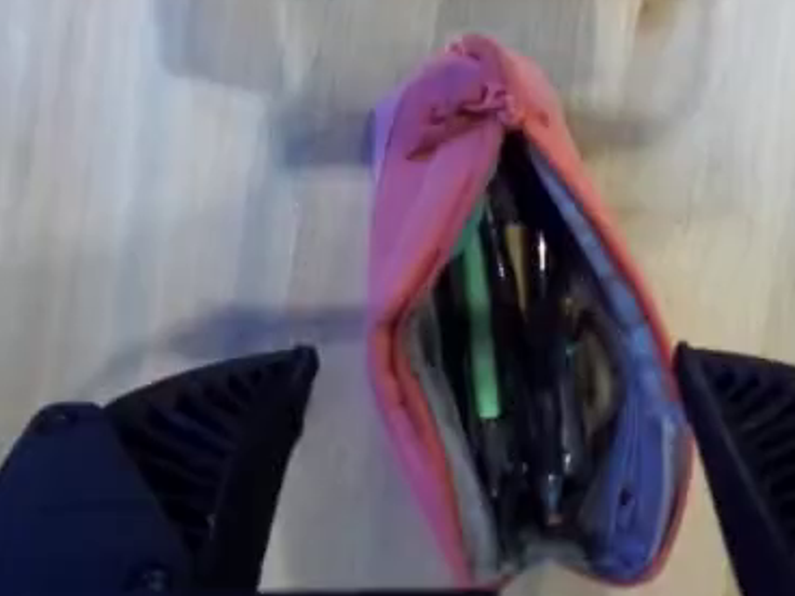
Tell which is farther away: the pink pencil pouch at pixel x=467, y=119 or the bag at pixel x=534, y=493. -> The bag
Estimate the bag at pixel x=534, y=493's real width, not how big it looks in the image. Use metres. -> 0.103 metres
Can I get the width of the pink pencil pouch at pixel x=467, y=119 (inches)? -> 4.0 inches
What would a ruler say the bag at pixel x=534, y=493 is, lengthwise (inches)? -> 8.6 inches
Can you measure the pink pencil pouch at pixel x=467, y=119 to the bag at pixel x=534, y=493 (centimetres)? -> 15.9 centimetres
